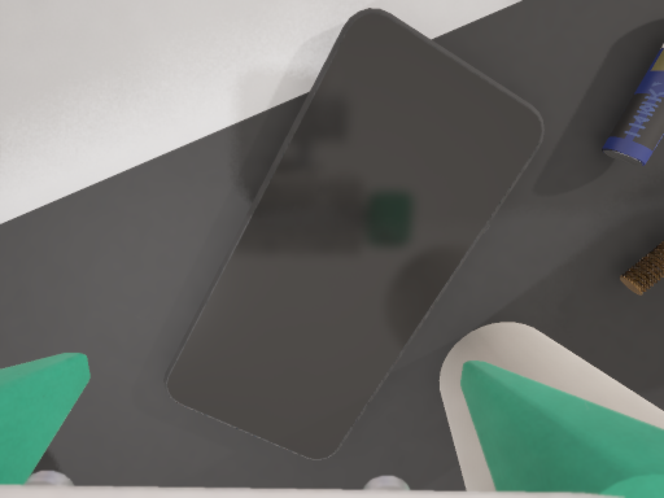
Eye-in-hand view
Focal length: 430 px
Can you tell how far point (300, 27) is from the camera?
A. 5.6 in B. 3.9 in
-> A. 5.6 in
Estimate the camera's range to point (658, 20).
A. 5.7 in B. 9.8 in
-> A. 5.7 in
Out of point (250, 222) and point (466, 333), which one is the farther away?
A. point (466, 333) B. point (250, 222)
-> A. point (466, 333)
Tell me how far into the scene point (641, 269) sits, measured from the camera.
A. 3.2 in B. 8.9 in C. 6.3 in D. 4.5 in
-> C. 6.3 in
